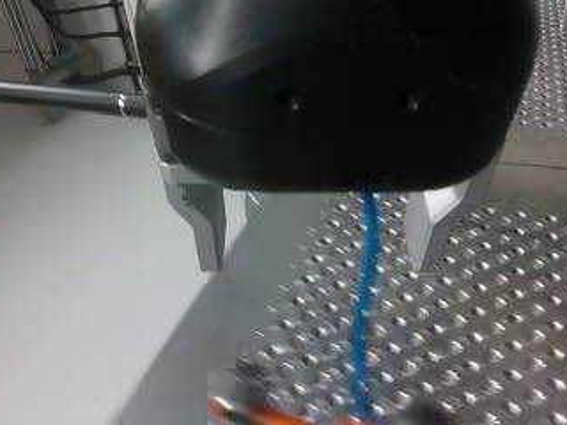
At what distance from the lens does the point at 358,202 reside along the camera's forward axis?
15.92 inches

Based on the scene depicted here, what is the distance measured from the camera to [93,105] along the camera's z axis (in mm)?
665

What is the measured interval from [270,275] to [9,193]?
5.369ft

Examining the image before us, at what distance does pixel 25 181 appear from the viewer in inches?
70.11

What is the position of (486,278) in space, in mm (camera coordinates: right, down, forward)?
(124, 41, 330)

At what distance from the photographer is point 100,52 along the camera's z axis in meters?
2.17

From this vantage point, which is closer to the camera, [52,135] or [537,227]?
[537,227]

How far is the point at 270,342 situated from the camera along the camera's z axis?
0.30 metres

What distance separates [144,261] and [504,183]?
115.2 centimetres

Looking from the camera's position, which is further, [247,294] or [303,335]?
[247,294]

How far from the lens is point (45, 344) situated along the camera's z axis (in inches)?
47.91

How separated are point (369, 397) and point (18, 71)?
2.55 meters

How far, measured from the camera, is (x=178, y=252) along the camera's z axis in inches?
56.66

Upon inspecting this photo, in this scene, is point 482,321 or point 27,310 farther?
point 27,310

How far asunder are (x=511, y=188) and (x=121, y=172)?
154.7 centimetres

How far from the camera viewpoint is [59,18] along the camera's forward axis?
2.05 meters

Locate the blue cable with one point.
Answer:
(364,300)

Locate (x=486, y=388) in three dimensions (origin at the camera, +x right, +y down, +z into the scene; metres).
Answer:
(0.101, 0.088, 0.269)
